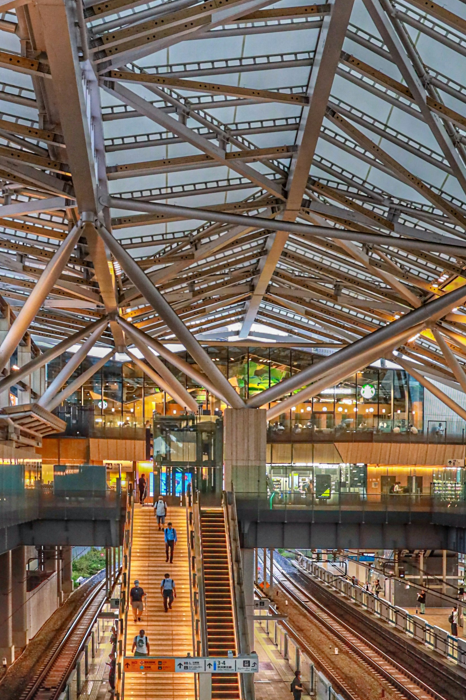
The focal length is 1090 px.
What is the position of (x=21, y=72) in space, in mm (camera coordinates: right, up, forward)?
(-4337, 5681, 22187)

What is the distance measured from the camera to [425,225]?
118 feet

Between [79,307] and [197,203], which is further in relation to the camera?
[79,307]

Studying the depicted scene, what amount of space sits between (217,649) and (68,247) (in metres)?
11.4

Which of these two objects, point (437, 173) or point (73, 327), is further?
point (73, 327)

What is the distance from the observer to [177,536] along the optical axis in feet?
108

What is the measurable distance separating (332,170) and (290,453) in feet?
131

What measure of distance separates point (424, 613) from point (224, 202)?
2443cm

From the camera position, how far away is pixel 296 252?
152ft

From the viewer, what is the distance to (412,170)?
104 ft

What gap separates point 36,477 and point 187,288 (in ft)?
59.8

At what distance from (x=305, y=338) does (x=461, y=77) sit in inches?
1696

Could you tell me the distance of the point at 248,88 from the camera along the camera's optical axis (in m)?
24.9

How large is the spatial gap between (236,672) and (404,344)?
41463 mm

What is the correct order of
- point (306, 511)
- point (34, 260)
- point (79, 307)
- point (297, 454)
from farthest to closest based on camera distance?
point (297, 454) → point (79, 307) → point (34, 260) → point (306, 511)

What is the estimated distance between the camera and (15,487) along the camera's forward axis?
28.3 m

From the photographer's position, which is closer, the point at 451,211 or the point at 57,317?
the point at 451,211

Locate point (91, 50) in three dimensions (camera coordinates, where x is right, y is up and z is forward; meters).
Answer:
(-2.67, 5.64, 20.43)

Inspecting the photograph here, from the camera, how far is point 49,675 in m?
34.8

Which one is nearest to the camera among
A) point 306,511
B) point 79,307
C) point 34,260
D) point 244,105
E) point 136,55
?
point 136,55

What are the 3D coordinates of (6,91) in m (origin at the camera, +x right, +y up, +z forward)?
(-4.99, 5.67, 23.80)

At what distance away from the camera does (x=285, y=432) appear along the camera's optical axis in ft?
239

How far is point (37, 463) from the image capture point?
31.6 meters
